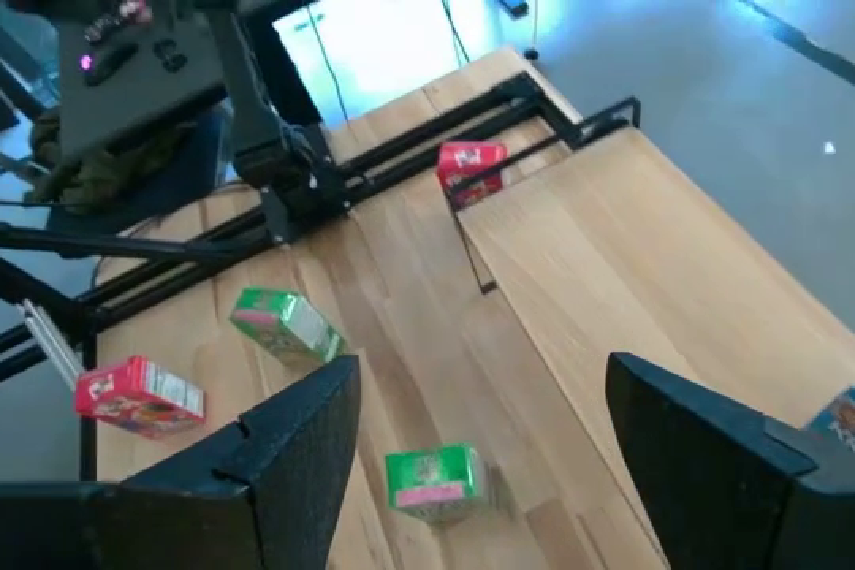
To drag the green box at pixel x=274, y=315 away from the centre of the photo, which way should it be pulled, right or left? Answer in JSON. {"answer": "left"}
Someone facing the camera is told to glance toward the green box at pixel x=274, y=315. With 12 o'clock straight ahead, should they glance nearer 9 o'clock or 3 o'clock? Answer in JSON. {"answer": "3 o'clock"}
